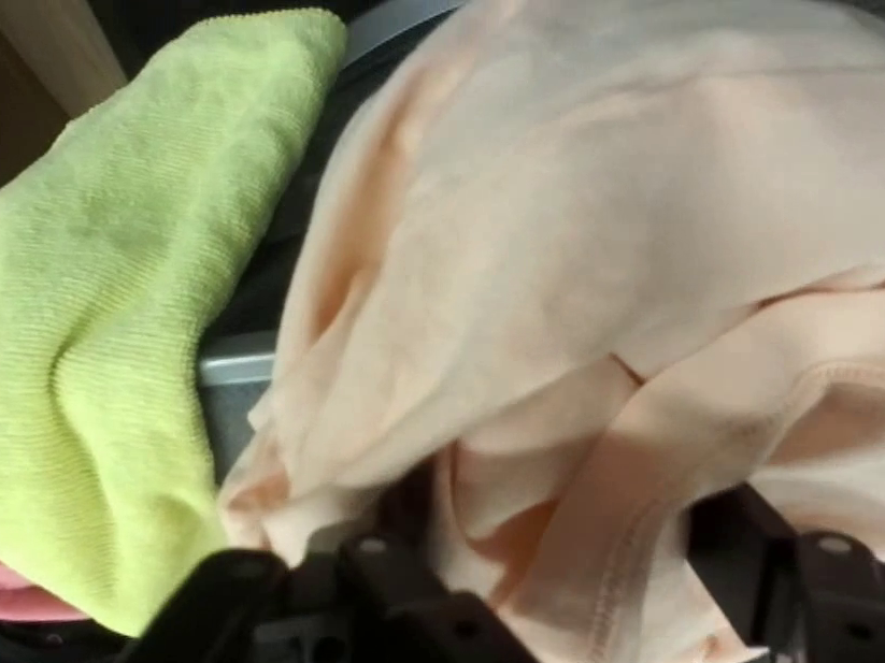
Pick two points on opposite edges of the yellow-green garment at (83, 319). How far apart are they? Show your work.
Physical size ≈ 17.9 cm
Opposite edges: (22, 573), (145, 67)
Size in pixels = √((145 - 22)² + (573 - 67)²) = 521 px
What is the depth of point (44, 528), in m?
0.238
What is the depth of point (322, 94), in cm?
26.4
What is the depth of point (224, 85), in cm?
27.0
